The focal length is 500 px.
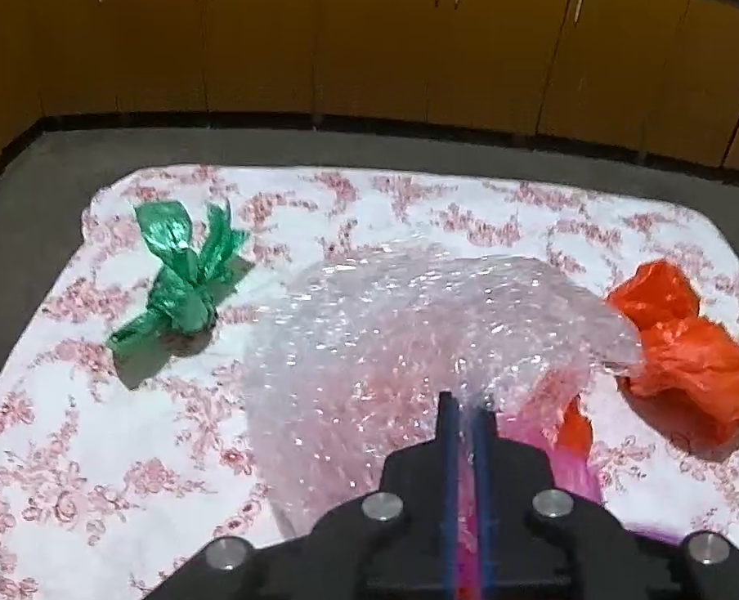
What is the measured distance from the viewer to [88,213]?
1.427 ft

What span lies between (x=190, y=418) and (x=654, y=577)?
0.730ft

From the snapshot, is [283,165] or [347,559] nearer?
[347,559]

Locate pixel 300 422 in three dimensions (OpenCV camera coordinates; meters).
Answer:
(-0.020, 0.034, 0.138)

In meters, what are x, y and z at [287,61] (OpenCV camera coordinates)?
(-0.289, -0.750, 1.471)

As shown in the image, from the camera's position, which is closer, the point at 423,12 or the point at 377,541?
the point at 377,541

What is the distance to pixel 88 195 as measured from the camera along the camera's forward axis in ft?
4.282

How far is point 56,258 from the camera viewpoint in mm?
1097

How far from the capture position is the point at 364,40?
141.3 centimetres

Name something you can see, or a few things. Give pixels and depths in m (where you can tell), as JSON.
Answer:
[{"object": "red bag", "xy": [692, 359], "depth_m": 0.208}, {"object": "green knotted bag", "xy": [181, 272], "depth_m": 0.267}, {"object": "clear bubble-wrap sheet", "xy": [403, 347]}]

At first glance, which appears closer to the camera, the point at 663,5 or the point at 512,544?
the point at 512,544

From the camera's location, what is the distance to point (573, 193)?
0.419 m

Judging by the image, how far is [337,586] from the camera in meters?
0.063

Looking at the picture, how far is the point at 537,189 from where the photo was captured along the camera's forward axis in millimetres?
417

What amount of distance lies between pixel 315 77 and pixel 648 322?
1.500 metres

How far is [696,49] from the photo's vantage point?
1282 millimetres

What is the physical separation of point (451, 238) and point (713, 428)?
0.217 metres

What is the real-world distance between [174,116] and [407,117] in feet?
2.779
